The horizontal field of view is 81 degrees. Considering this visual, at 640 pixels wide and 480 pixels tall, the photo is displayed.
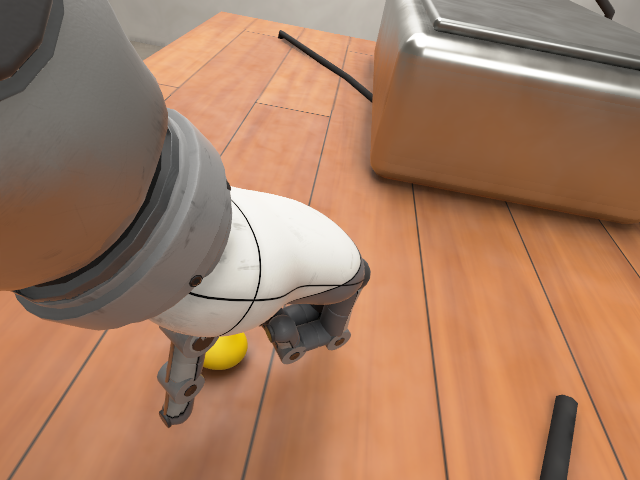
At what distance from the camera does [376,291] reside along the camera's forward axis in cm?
35.9

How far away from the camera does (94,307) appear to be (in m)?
0.087

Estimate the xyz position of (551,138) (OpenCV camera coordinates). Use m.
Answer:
(0.267, -0.117, 0.434)

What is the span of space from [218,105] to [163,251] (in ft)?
1.895

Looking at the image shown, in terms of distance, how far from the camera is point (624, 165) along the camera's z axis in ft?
1.458

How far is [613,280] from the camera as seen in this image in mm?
423

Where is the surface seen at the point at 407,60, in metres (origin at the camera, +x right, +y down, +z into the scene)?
(0.094, -0.192, 0.403)

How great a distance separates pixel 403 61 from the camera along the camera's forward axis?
40.8 cm

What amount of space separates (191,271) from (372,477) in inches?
8.48

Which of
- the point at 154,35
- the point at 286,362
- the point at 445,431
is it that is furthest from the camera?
the point at 154,35

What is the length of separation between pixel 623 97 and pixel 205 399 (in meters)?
0.497

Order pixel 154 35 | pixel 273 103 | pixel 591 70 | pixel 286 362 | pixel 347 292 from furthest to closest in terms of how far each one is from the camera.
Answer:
pixel 154 35 > pixel 273 103 > pixel 591 70 > pixel 286 362 > pixel 347 292

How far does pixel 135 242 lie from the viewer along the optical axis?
0.083m

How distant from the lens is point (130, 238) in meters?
0.088

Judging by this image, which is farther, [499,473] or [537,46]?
[537,46]

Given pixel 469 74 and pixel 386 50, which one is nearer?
pixel 469 74

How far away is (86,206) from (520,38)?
0.468m

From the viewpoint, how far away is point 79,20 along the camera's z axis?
6.1 cm

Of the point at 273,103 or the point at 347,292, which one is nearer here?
the point at 347,292

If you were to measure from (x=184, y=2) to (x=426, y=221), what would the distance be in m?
3.120

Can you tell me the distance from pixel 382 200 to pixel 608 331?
0.877 feet

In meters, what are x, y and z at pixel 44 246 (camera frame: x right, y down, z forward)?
(-0.047, 0.001, 0.065)

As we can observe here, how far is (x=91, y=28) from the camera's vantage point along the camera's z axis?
6.4cm
